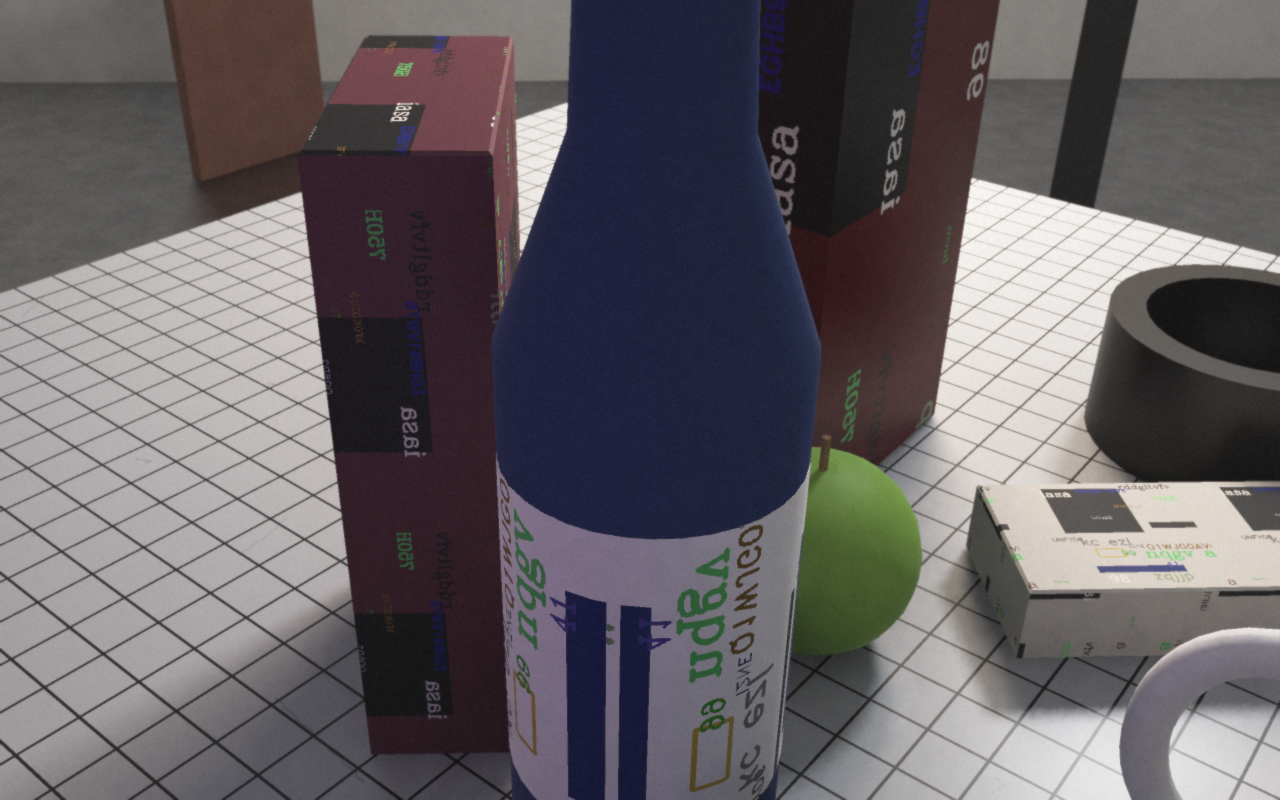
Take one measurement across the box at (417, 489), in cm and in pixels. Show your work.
Physical span ≈ 18.2 cm
Edges: (403, 35), (426, 753)
Apparent span = √((426 - 403)² + (753 - 35)²) = 718 px
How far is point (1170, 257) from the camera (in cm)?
61.3
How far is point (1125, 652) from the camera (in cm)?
36.2
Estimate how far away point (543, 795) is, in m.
0.26
